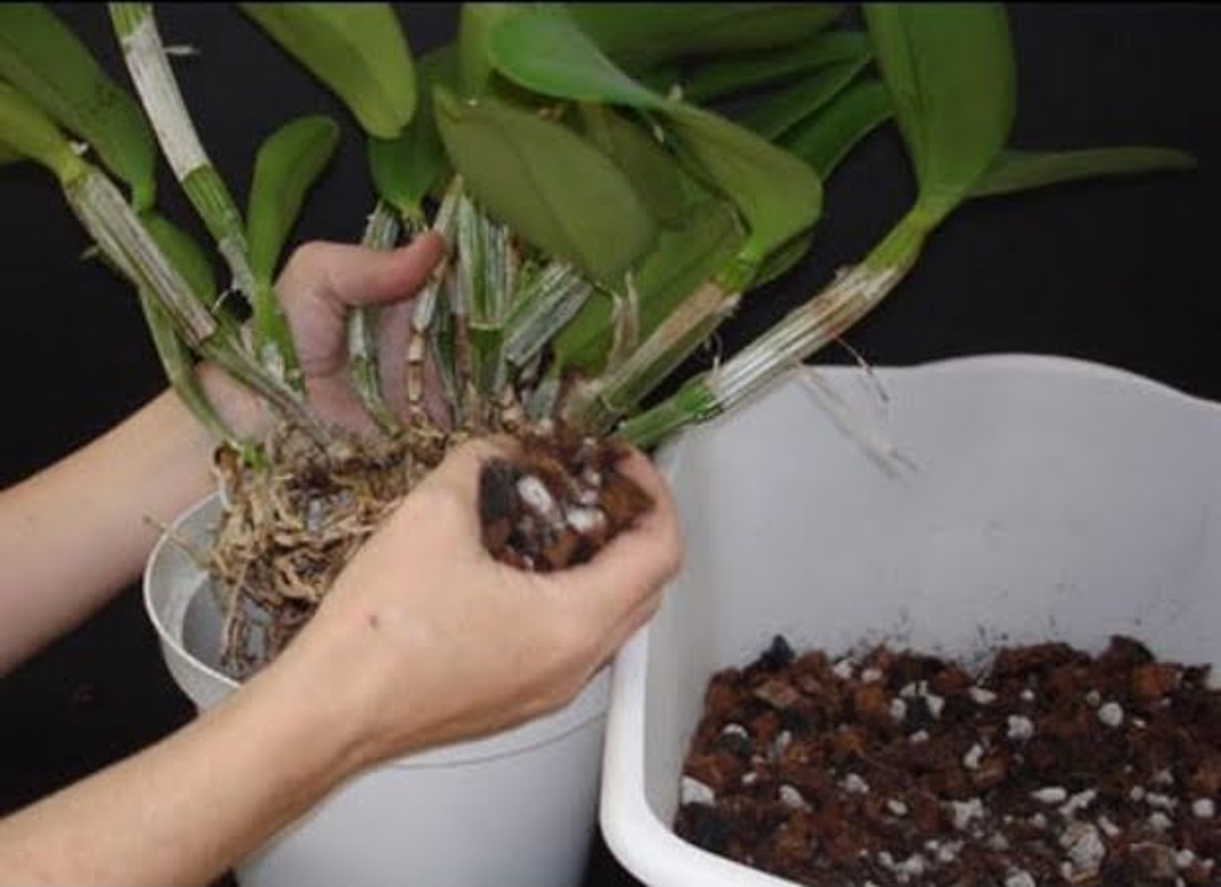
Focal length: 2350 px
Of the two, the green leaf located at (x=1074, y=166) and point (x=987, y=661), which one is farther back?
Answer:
The farther one is point (x=987, y=661).
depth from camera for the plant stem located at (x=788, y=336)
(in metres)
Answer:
The camera is 0.993m from the plant stem located at (x=788, y=336).
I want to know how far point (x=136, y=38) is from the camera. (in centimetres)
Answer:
It's 95.3cm away.
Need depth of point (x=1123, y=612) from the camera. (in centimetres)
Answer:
Its depth is about 122.6cm.
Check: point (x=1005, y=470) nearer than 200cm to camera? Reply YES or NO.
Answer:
YES
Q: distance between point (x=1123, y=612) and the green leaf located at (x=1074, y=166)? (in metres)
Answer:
The distance is about 0.335m.
